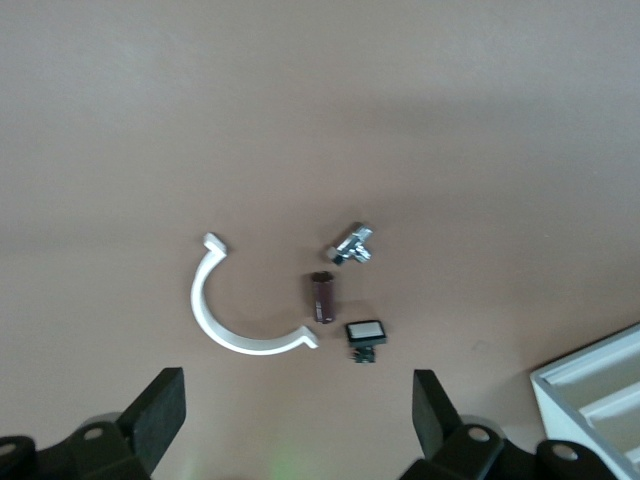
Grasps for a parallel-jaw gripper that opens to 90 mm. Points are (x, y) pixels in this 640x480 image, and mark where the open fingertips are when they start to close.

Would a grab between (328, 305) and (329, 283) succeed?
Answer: No

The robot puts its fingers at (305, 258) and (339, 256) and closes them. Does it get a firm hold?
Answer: No

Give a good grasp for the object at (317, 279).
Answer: [[304, 296], [340, 293]]

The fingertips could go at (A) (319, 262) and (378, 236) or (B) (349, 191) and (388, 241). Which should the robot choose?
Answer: A

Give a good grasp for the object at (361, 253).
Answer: [[340, 229], [366, 264]]

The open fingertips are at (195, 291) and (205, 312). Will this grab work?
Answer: No

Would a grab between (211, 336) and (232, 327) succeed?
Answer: Yes

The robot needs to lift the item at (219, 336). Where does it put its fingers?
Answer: [[227, 354], [262, 327]]

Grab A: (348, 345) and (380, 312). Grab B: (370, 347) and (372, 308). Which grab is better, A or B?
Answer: B

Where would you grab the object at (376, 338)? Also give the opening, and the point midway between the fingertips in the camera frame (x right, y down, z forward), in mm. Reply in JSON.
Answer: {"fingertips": [[335, 326], [392, 334]], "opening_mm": 83, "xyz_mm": [57, 117, 528]}

